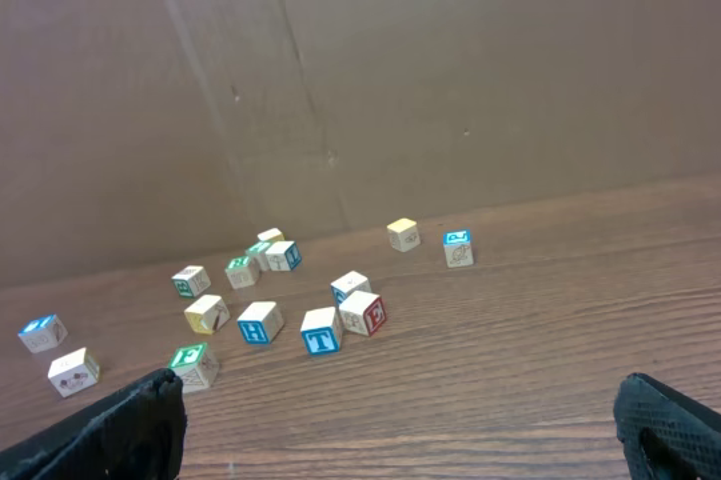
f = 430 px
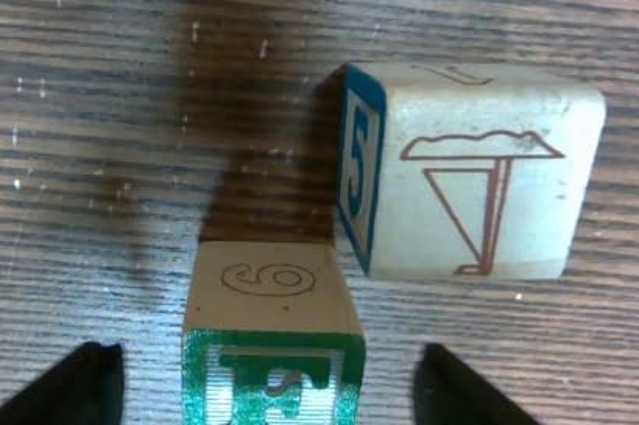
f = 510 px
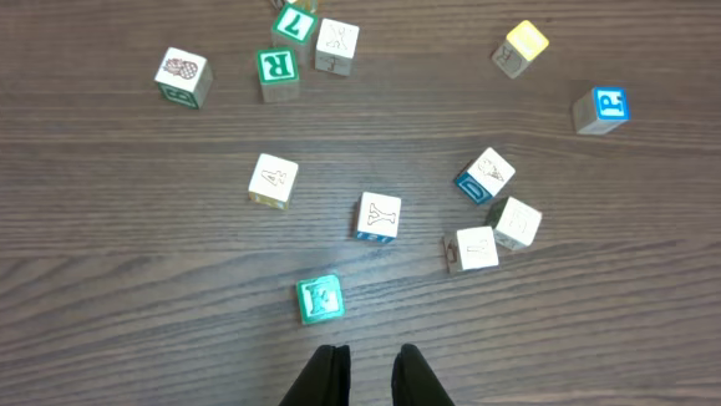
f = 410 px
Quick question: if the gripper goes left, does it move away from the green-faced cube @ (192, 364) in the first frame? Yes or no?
no
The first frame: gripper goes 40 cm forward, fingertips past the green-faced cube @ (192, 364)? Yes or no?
yes
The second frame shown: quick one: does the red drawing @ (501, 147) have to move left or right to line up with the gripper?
left
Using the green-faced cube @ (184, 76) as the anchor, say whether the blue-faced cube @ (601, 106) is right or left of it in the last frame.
right
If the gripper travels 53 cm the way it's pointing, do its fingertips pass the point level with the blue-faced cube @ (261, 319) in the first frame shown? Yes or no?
yes
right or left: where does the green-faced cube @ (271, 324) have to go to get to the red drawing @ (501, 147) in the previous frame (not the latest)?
right
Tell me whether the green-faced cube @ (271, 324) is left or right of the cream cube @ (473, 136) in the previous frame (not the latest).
left
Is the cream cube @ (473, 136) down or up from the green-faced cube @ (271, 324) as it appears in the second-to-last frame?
up
